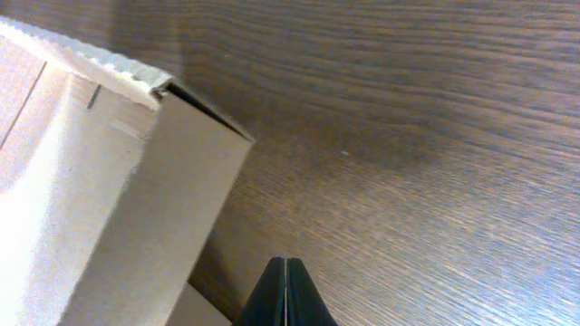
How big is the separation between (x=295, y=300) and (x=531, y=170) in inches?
4.00

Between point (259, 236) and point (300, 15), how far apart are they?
13.0 cm

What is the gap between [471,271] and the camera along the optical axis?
119 millimetres

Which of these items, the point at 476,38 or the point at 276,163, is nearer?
the point at 476,38

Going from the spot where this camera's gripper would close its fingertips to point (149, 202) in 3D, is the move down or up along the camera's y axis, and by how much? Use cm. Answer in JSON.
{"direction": "up", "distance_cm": 2.4}

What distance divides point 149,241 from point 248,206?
0.102m

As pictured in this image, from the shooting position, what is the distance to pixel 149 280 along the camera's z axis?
0.089 meters

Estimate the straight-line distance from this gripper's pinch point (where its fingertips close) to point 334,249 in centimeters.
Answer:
6.4

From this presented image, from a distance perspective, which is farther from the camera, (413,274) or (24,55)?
(24,55)

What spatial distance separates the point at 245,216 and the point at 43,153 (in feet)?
0.414

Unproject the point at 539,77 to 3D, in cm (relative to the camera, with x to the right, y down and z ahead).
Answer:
(9.2, -3.1, 10.6)

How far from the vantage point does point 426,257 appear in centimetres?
12.8

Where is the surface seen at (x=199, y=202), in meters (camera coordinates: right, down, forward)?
(-0.028, 0.013, 0.095)

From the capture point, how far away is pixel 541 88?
105 mm

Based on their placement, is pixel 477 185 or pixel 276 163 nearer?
pixel 477 185

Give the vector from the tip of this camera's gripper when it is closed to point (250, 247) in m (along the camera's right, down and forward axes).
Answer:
(-0.023, 0.019, 0.090)

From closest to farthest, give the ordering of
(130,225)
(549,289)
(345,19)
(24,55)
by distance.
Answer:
(130,225) → (549,289) → (345,19) → (24,55)

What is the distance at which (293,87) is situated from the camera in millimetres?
165

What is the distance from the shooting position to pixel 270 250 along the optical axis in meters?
0.176

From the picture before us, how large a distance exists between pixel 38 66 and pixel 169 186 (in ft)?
0.612

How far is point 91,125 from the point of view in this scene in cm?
15.4

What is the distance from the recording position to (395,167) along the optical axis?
135 mm

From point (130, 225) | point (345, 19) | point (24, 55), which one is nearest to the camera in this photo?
point (130, 225)

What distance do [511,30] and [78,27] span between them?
38.7 cm

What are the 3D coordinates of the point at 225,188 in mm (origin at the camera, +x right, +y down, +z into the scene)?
(-22, 9, 103)

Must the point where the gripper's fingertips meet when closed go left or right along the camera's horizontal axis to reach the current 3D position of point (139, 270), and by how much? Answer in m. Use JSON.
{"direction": "left", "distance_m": 0.043}

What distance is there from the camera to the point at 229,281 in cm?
19.5
